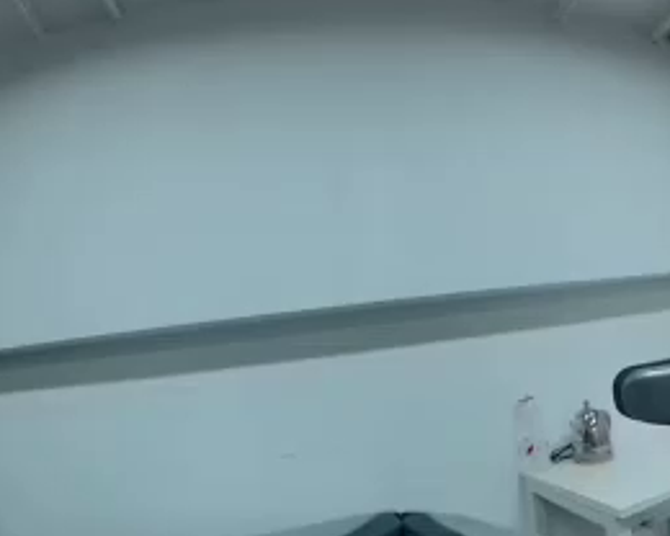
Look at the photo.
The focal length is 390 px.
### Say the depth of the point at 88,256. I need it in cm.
139.4 centimetres

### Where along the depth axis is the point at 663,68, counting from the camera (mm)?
1768 millimetres

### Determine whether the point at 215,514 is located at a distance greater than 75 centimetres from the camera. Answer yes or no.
yes

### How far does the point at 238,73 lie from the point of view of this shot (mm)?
1635 millimetres

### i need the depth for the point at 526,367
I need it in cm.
135.6 centimetres

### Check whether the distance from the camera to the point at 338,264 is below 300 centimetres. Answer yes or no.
yes

